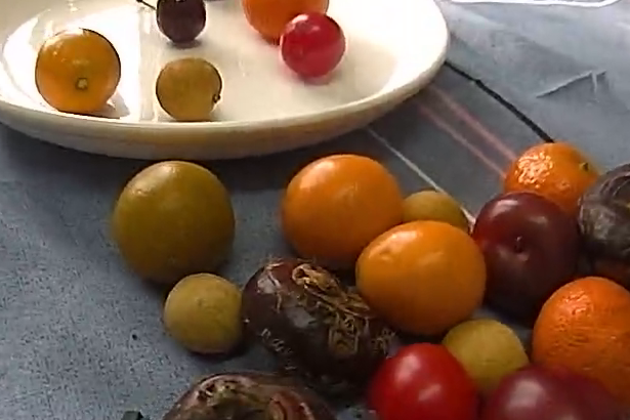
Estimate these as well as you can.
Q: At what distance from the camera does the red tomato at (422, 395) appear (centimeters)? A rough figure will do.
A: 15 centimeters
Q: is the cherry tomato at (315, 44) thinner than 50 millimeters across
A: yes
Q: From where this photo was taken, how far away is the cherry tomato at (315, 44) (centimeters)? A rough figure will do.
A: 27 centimeters
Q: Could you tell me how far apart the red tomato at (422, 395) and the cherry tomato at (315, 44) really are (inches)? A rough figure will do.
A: 7 inches
